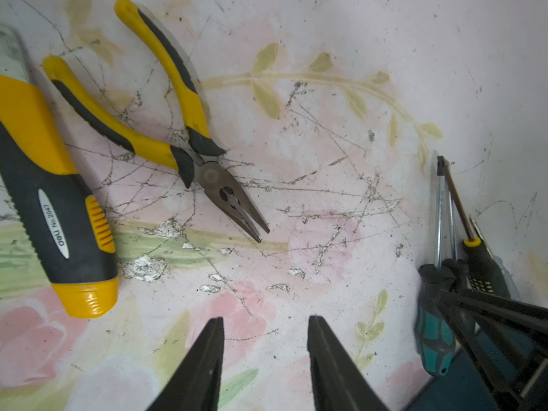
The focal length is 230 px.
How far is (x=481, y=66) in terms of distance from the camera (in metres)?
0.234

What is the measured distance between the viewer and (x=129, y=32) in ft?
0.455

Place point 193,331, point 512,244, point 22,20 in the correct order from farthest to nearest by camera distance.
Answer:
point 512,244 > point 193,331 > point 22,20

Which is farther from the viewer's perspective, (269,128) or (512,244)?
(512,244)

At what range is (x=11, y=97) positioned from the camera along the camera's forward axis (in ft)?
0.377

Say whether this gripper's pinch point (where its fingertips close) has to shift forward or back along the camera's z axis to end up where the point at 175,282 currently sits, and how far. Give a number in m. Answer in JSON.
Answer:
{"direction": "forward", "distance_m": 0.074}

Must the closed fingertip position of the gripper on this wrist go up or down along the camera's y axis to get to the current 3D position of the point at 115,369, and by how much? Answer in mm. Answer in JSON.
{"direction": "down", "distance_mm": 63}

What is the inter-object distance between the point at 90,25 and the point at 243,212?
0.144 m

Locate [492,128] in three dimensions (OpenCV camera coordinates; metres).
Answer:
(0.233, -0.077, 0.252)

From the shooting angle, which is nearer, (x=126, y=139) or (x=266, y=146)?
(x=126, y=139)

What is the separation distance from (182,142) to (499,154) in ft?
1.081

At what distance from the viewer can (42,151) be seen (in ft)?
0.395

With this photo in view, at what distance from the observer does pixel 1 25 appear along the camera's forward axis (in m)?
0.118

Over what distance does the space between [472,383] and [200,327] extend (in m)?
0.293

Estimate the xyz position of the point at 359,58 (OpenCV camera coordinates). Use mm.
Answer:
(71, -115, 191)

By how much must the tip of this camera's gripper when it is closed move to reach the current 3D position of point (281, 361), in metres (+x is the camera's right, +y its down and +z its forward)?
(0.010, 0.083, 0.115)

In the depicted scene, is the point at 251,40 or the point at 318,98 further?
the point at 318,98

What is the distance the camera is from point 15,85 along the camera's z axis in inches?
4.57

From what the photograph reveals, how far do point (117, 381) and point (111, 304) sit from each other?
0.229 feet

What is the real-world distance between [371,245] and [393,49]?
164 mm

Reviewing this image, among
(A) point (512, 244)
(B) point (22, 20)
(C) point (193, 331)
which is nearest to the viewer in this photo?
(B) point (22, 20)

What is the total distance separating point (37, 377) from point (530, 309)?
13.46 inches

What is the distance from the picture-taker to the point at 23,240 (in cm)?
13.6

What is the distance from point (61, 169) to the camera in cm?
12.4

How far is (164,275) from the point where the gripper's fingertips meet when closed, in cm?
10.5

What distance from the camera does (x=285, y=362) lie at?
0.213 meters

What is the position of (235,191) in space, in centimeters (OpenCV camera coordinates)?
(-2.8, -0.9, 16.4)
